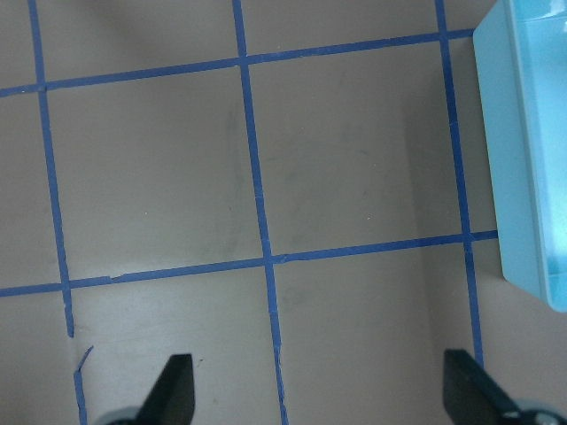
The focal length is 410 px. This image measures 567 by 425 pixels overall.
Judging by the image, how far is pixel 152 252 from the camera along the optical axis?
1.622 feet

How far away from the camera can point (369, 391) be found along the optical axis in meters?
0.50

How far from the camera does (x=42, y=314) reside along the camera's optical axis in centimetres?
49.7

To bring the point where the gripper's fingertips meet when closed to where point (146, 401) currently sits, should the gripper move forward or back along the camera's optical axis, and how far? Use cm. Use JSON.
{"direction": "back", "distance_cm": 4.6}

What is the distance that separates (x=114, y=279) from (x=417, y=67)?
443 mm

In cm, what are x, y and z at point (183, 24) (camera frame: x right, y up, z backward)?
(-12.5, 22.0, -48.6)

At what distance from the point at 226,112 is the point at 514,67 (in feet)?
1.02

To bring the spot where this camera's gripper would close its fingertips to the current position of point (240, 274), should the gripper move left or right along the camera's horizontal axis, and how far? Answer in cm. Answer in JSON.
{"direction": "left", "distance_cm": 6.9}

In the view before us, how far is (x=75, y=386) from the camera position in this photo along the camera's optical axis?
0.50m

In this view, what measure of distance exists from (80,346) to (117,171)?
219 millimetres

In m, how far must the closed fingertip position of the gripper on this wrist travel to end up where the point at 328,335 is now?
0.35

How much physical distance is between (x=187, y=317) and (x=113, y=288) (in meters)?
0.10

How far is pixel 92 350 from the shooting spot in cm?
49.8

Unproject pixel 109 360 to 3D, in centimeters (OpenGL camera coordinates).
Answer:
(-21.9, -18.5, -49.8)

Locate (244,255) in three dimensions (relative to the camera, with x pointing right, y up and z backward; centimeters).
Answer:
(-5.4, -5.5, -49.4)

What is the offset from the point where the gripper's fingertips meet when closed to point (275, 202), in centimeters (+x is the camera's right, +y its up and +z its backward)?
(-2.7, 6.9, -33.2)

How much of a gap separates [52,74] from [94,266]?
23.6 cm

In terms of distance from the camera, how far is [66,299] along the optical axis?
0.50 metres

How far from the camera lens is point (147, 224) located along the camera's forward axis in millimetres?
493

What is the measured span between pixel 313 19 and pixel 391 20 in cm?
9.2

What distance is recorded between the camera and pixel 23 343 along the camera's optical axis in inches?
19.61

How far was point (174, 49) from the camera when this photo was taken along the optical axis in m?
0.49
